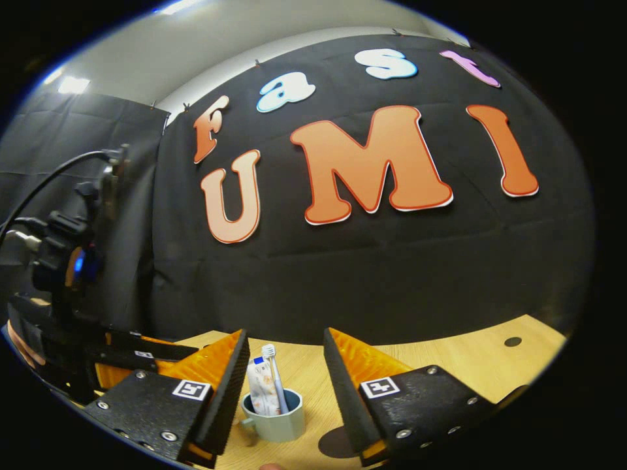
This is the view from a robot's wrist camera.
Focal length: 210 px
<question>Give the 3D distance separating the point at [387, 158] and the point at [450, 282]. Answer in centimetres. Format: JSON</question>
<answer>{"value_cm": 36.0}</answer>
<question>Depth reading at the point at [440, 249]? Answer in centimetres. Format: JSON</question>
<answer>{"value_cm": 41.7}</answer>
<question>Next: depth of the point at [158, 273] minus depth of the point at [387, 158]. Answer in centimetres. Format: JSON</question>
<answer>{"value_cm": 30.8}</answer>
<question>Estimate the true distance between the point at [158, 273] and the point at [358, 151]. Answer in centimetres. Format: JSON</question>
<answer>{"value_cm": 97.2}</answer>
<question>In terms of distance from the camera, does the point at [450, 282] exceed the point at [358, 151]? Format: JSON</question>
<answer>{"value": false}</answer>
